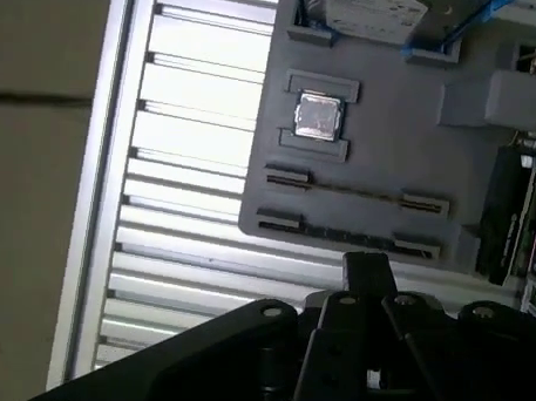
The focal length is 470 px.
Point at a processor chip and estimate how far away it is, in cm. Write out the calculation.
Location: (317, 111)
Edge pixels: (294, 113), (341, 120)
Size in pixels = sqrt((341 - 294)^2 + (120 - 113)^2) = 48 px
Real size: about 3.6 cm
Depth = focal length * real size / size in pixels = 470 * 3.6 / 48 = 35.2 cm
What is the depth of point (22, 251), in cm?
117.2
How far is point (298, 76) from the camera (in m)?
0.360
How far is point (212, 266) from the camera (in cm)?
38.2
